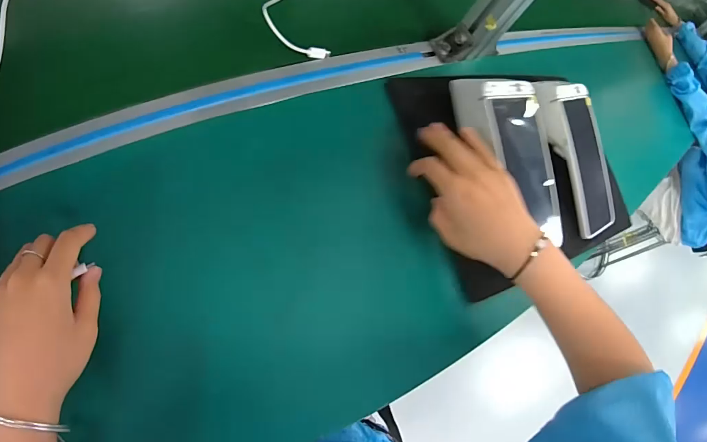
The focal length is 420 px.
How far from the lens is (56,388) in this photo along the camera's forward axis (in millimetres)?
187

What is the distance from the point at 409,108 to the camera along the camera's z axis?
0.43 m

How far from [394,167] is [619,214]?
0.36 metres

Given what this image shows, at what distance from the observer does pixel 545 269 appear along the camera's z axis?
31.8cm

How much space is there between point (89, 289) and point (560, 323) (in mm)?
367

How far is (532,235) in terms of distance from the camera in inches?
12.98

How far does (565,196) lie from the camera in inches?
18.08

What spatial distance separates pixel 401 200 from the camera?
394mm

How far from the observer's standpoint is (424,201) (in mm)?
406

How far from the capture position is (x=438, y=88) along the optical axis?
45.0 cm

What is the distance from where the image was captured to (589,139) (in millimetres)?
473

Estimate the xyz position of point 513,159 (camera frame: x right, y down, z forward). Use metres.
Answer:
(0.165, -0.060, 0.408)

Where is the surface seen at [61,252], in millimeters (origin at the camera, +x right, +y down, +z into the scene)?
(-180, 21, 216)

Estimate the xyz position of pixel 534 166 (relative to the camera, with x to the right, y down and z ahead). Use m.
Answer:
(0.196, -0.056, 0.420)
